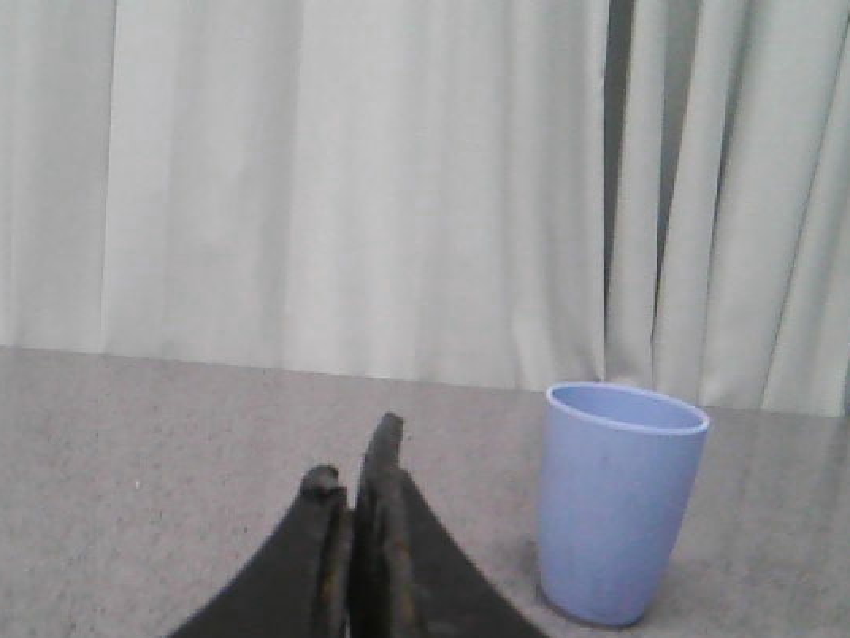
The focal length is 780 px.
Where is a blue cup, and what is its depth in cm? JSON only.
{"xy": [624, 445], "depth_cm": 35.9}
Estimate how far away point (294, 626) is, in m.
0.073
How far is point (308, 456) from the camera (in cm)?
58.0
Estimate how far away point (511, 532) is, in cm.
48.8
